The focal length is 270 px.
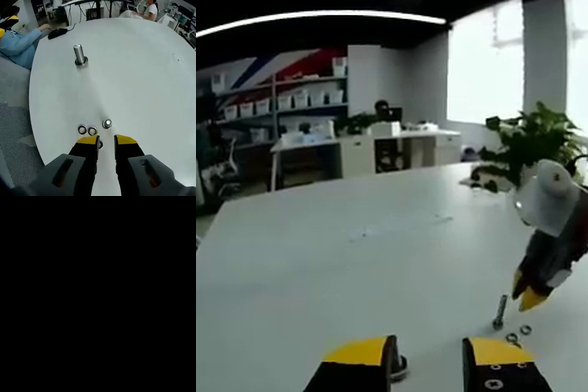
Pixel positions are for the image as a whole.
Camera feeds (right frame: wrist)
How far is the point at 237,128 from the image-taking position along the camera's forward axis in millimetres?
4529

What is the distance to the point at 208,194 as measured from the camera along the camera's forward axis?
3.441m

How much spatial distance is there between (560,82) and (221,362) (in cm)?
291.2

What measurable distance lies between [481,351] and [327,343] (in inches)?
12.74

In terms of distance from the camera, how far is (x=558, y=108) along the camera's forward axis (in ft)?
7.003

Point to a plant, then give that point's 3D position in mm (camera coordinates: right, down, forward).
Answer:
(532,135), at (517, -241, 882)

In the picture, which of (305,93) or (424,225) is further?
(305,93)

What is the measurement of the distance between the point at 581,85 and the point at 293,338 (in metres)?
2.739

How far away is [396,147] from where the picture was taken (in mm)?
3716

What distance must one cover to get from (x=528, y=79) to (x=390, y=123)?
1662 mm

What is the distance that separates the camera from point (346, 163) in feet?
9.852

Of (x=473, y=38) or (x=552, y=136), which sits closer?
(x=552, y=136)

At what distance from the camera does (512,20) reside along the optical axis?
2.533m

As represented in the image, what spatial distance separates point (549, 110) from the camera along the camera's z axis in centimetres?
85.2

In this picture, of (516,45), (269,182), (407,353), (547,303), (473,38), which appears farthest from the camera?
(269,182)

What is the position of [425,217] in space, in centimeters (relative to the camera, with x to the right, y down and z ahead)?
(9.6, 6.3, 76.3)

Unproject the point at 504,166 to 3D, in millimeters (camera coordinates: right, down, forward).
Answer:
(405, -114, 904)

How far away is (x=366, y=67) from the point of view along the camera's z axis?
506.7cm
